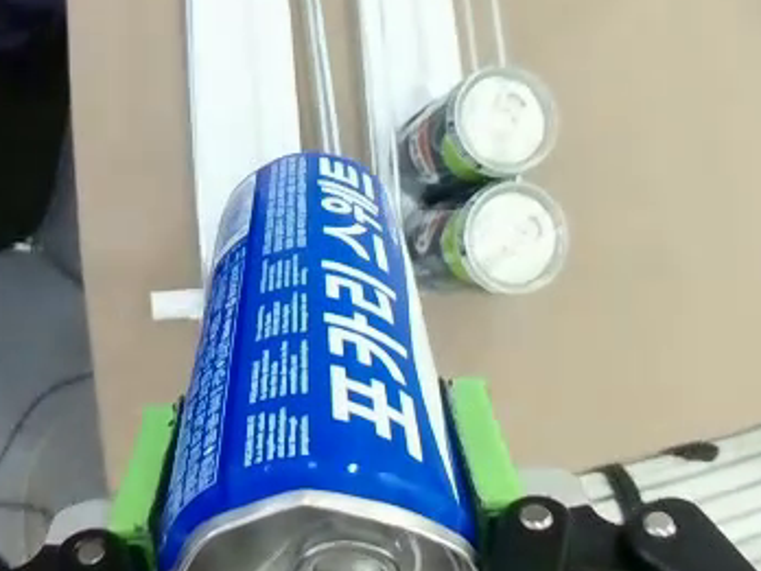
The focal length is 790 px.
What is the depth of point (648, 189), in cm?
54.4
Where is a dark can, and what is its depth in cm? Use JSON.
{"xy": [497, 241], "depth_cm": 37.5}
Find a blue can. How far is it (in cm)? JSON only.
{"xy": [318, 519], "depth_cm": 10.3}
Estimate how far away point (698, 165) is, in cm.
55.1
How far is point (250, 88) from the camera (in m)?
0.511
